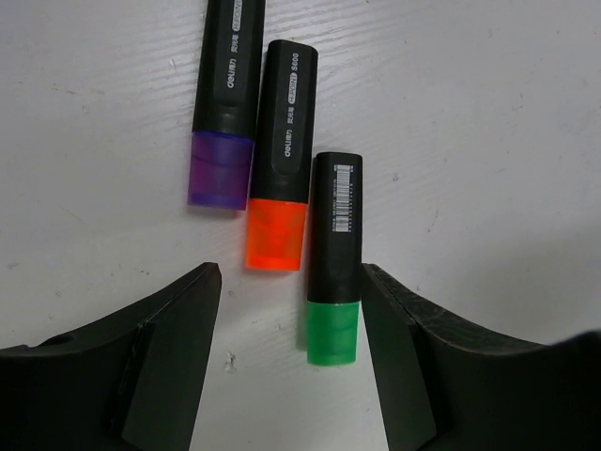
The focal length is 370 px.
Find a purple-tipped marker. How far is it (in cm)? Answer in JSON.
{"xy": [223, 124], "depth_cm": 15.7}
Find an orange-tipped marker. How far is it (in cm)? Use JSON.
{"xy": [278, 202], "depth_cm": 16.7}
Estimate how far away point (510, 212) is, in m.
0.220
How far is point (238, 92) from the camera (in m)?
0.158
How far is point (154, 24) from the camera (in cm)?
16.0
